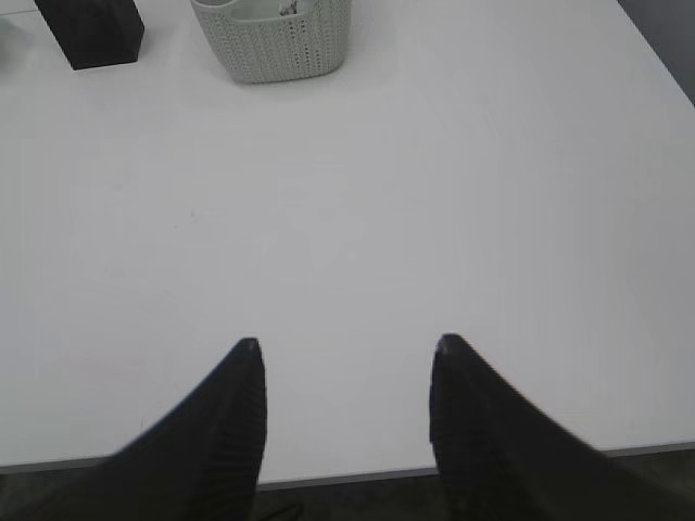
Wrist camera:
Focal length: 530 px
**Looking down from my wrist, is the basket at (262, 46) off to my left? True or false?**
True

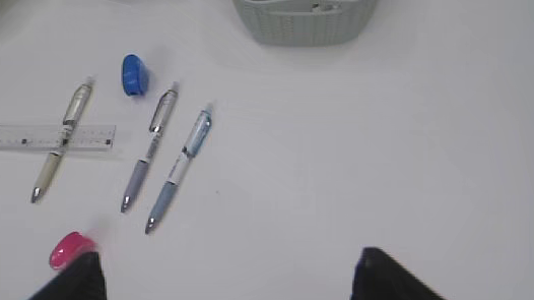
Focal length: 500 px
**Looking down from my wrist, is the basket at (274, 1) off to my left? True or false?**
False

